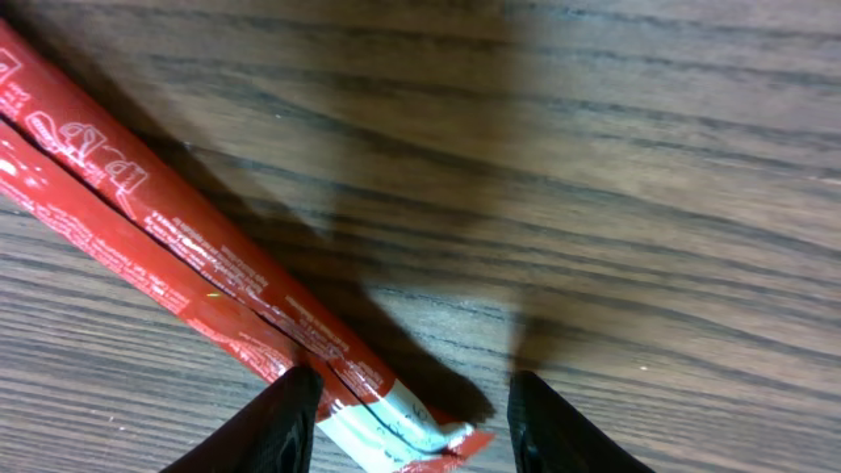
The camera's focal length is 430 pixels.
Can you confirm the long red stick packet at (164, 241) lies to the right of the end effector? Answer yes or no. No
